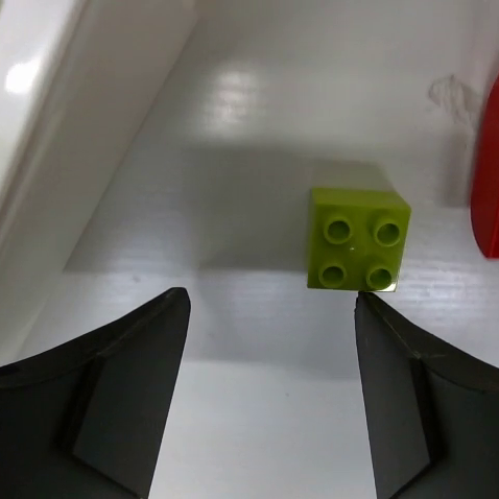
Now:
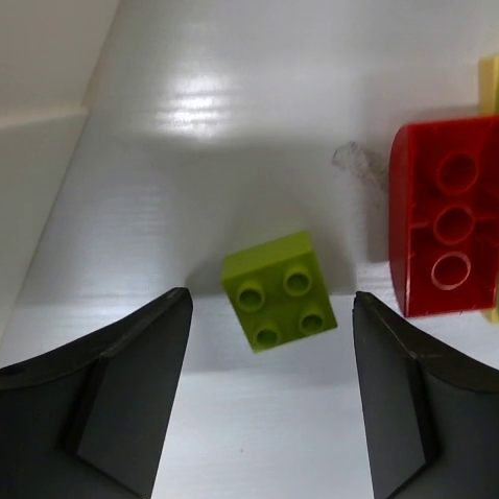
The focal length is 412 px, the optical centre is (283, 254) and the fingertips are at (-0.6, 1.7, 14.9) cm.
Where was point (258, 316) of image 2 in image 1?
[335, 252]
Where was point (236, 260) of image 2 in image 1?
[328, 193]
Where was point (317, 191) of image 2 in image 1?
[407, 125]
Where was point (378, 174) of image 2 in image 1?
[471, 112]
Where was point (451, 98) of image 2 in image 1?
out of view
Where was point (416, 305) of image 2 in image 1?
out of view
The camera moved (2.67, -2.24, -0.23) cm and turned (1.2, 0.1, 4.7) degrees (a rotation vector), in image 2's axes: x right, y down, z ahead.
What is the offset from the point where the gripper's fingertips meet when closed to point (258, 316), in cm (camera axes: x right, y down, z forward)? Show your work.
In image 1: (335, 252)
Lens distortion: small
Without the rotation = (335, 252) rotated by (-1.2, -0.1, -4.7) degrees = (334, 256)
Disparity in x = 334 - 258 = 76 px
Pixels from centre = 334 - 283 = 51 px
Depth = (focal length * move right - pixels from centre * move ahead) / disparity = (412 * 2.67 - 51 * (-0.23)) / 76 = (1100.04 - (-11.73)) / 76 = 1111.77 / 76 = 14.6 cm
Right of the camera = (x - centre x) * depth / focal length = (258 - 283) * 14.6 / 412 = -0.9 cm
Down from the camera = (y - centre y) * depth / focal length = (316 - 254) * 14.6 / 412 = 2.2 cm
From the fingertips = (right, down, depth) - fingertips = (-0.9, 2.2, 14.6) - (-0.6, 1.7, 14.9) = (-0.3, 0.5, -0.3) cm
Would the fingertips close on that exact spot? yes
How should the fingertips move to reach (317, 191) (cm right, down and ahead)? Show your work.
In image 1: (407, 125)
Lens distortion: small
Without the rotation = (407, 125) rotated by (-1.2, -0.1, -4.7) degrees = (395, 125)
Disparity in x = 395 - 317 = 78 px
Pixels from centre = 395 - 283 = 112 px
Depth = (focal length * move right - pixels from centre * move ahead) / disparity = (412 * 2.67 - 112 * (-0.23)) / 78 = (1100.04 - (-25.76)) / 78 = 1125.8 / 78 = 14.4 cm
Right of the camera = (x - centre x) * depth / focal length = (317 - 283) * 14.4 / 412 = 1.2 cm
Down from the camera = (y - centre y) * depth / focal length = (191 - 254) * 14.4 / 412 = -2.2 cm
From the fingertips = (right, down, depth) - fingertips = (1.2, -2.2, 14.4) - (-0.6, 1.7, 14.9) = (1.8, -3.9, -0.5) cm
Would the fingertips close on that exact spot? no
